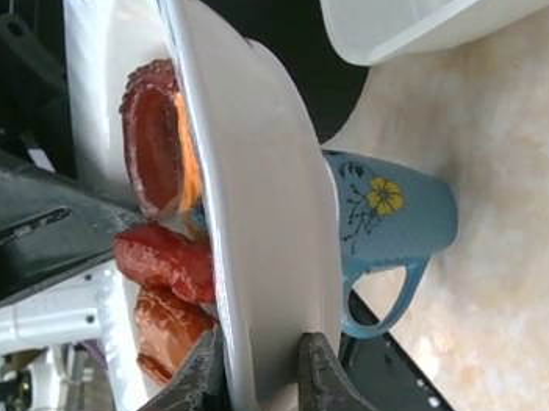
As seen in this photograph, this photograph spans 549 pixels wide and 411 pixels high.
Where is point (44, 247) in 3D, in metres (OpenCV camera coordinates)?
(-0.087, 0.016, 0.257)

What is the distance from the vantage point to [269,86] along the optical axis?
0.152 meters

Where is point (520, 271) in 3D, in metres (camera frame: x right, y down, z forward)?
(0.148, 0.040, 0.402)

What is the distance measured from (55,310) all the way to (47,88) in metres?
0.327

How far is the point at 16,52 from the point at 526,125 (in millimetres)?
284

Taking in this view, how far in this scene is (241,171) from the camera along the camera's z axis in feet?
0.432

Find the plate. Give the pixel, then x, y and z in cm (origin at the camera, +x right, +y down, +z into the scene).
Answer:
[263,214], at (-0.2, 0.2, 13.5)

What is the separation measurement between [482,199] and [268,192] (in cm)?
32.6

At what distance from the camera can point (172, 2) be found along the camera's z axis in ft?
0.408

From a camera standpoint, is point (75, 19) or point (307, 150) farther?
point (75, 19)

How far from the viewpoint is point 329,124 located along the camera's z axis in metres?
0.575

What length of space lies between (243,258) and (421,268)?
343mm

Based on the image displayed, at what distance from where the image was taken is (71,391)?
4.862ft

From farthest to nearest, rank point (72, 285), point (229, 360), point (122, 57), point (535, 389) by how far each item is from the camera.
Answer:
point (72, 285) → point (535, 389) → point (122, 57) → point (229, 360)

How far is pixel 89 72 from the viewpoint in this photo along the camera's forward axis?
0.237 m

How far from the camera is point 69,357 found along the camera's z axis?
57.93 inches

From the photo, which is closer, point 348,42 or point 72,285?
point 348,42

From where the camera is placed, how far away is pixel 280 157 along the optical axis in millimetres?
145
